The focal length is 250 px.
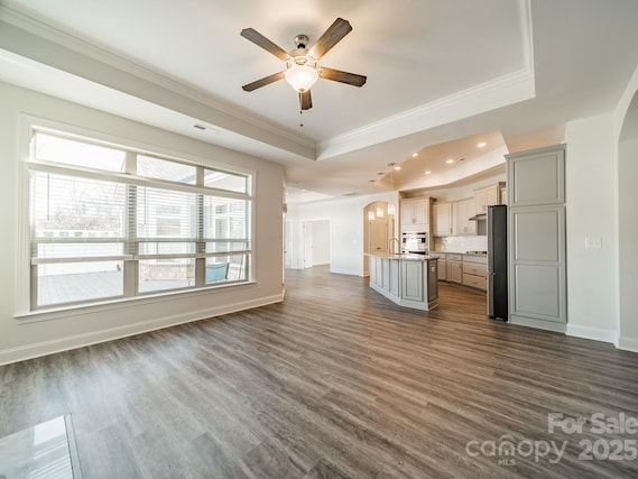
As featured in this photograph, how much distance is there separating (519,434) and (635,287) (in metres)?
2.68

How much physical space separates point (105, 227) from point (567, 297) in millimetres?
6027

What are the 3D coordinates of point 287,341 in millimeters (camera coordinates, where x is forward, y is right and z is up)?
(3099, -406, -1257)

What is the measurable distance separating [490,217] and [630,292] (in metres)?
1.66

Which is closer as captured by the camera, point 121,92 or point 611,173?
point 121,92

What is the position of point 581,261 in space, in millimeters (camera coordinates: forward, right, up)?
(3431, 3307, -287)

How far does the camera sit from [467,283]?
21.7 ft

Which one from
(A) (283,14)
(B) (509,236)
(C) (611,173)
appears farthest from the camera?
(B) (509,236)

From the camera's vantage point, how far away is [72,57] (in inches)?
89.2

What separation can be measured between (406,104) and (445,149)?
2.31m

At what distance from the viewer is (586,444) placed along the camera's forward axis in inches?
64.4

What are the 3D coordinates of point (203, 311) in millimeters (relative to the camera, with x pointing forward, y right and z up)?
(3931, -1863, -1146)

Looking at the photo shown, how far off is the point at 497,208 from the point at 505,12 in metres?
2.68

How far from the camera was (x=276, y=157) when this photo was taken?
182 inches

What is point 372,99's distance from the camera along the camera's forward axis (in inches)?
132

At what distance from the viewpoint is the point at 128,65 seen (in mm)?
2551

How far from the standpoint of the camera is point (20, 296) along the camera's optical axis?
244cm

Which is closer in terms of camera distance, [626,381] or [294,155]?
[626,381]

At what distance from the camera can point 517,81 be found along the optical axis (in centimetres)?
294

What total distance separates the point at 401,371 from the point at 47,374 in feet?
10.8

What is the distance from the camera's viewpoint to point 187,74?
2.77 meters

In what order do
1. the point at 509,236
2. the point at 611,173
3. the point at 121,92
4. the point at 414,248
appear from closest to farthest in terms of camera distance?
the point at 121,92 < the point at 611,173 < the point at 509,236 < the point at 414,248
